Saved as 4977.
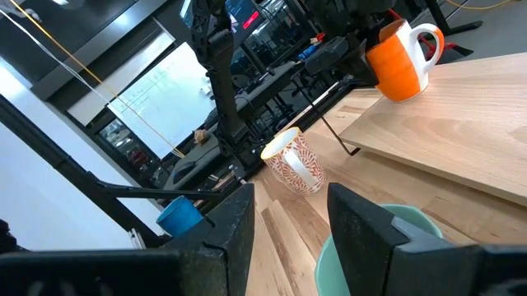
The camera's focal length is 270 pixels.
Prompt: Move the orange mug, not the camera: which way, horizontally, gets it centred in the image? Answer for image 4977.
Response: left

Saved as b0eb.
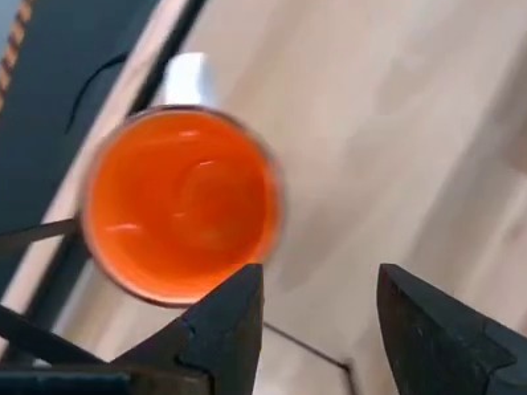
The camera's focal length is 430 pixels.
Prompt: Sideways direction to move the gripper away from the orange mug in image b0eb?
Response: right

